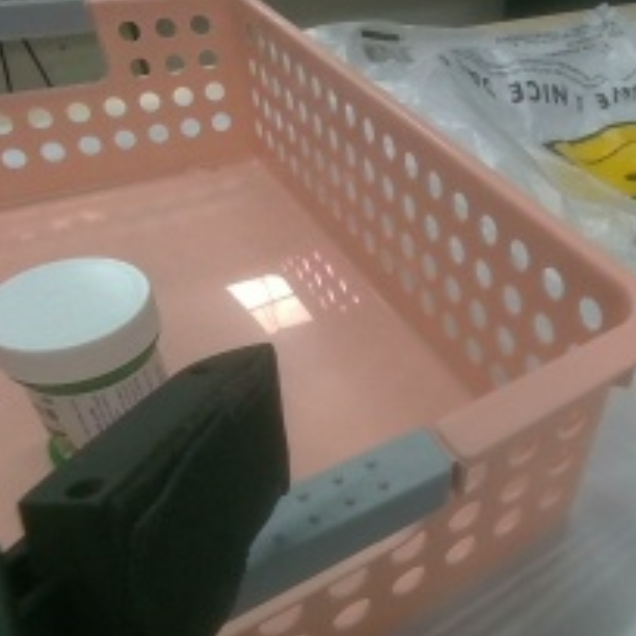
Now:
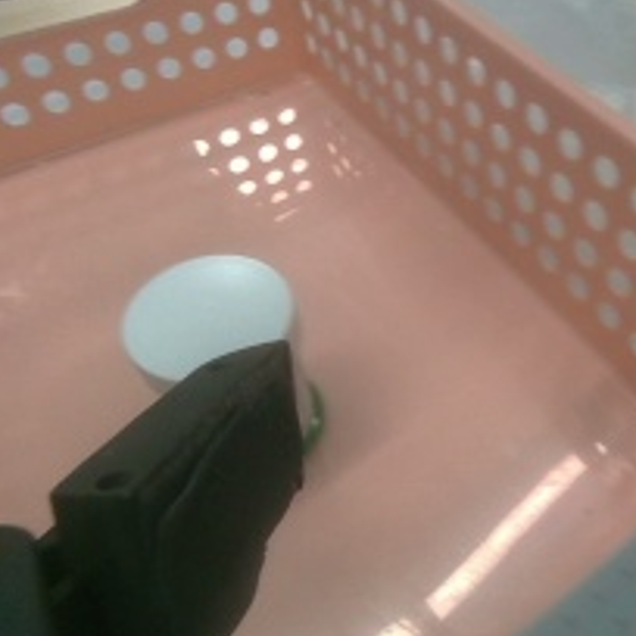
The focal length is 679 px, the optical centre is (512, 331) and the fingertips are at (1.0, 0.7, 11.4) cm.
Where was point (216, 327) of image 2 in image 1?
[64, 314]
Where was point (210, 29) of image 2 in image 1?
[166, 109]
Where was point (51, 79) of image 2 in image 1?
[12, 138]
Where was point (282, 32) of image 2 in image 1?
[234, 118]
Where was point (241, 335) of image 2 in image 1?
[85, 320]
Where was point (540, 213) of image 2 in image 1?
[419, 256]
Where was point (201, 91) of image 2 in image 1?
[153, 163]
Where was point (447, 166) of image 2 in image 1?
[353, 225]
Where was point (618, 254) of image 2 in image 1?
[470, 280]
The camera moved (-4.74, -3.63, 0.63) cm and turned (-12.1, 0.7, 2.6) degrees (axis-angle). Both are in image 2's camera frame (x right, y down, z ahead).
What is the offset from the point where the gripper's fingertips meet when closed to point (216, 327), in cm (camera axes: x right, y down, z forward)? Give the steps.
Same point in image 1: (64, 314)
Lens distortion: small
With the camera's turn undone = (64, 314) rotated by (12.1, -0.7, -2.6) degrees = (37, 188)
Shift in x = 37 − 216 = -179 px
Pixels from centre = 37 − 512 = -475 px
Depth = (focal length × move right − pixels from centre × move ahead) ÷ shift = (679 × (-4.74) − (-475) × 0.63) ÷ (-179) = (-3218.46 − (-299.25)) ÷ (-179) = -2919.21 ÷ (-179) = 16.3 cm
Right of the camera = (x − centre x) × depth ÷ focal length = (216 − 512) × 16.3 ÷ 679 = -7.1 cm
Down from the camera = (y − centre y) × depth ÷ focal length = (327 − 331) × 16.3 ÷ 679 = -0.1 cm
From the fingertips = (right, down, depth) − fingertips = (-7.1, -0.1, 16.3) − (1.0, 0.7, 11.4) = (-8.1, -0.8, 4.9) cm
Is that point where the fingertips would close? no
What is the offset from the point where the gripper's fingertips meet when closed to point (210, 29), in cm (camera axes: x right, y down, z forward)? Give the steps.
Same point in image 1: (166, 109)
Lens distortion: small
With the camera's turn undone = (166, 109) rotated by (12.1, -0.7, -2.6) degrees = (107, -48)
Shift in x = 107 − 210 = -103 px
Pixels from centre = 107 − 512 = -405 px
Depth = (focal length × move right − pixels from centre × move ahead) ÷ shift = (679 × (-4.74) − (-405) × 0.63) ÷ (-103) = (-3218.46 − (-255.15)) ÷ (-103) = -2963.31 ÷ (-103) = 28.8 cm
Right of the camera ≈ -12.9 cm
Down from the camera ≈ -12.9 cm
From the fingertips = (right, down, depth) − fingertips = (-12.9, -12.9, 28.8) − (1.0, 0.7, 11.4) = (-13.9, -13.6, 17.4) cm
Is that point where the fingertips would close? no
